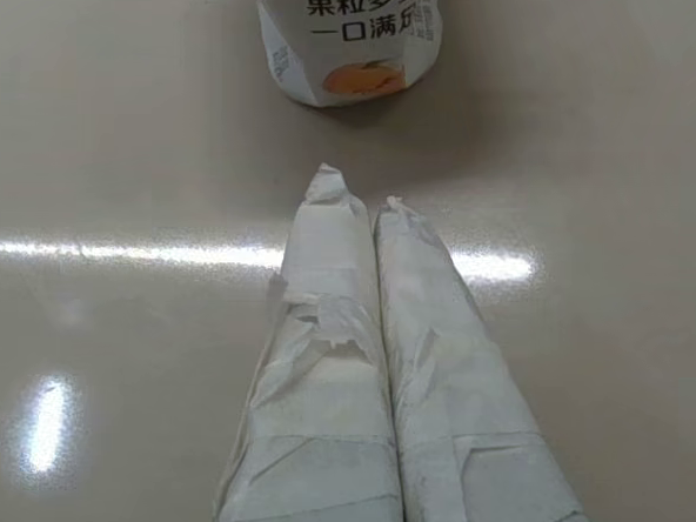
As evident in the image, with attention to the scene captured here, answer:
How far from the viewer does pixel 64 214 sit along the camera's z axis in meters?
0.177

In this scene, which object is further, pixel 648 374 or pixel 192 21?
pixel 192 21

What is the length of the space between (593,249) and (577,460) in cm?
4.2

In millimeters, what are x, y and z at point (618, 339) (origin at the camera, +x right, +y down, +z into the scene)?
(53, 15, 152)

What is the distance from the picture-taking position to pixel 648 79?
16.8 centimetres

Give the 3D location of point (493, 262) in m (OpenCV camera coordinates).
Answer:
(0.030, 0.000, 0.160)

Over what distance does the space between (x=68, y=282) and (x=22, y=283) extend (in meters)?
0.011

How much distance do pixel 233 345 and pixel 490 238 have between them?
2.32 inches

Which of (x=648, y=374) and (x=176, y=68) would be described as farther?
(x=176, y=68)

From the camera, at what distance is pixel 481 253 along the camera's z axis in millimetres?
161

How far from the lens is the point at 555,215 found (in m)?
0.161

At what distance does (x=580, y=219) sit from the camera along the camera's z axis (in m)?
0.160

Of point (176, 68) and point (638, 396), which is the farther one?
point (176, 68)

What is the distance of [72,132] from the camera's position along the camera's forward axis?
0.183 meters

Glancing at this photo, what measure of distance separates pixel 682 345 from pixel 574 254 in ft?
0.088

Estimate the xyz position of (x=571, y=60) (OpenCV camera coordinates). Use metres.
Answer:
(0.049, -0.044, 0.171)

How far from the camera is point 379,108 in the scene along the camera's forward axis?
0.174 metres

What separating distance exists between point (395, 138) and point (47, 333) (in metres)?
0.090

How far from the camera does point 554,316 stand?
0.155 metres

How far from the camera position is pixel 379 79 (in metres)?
0.159
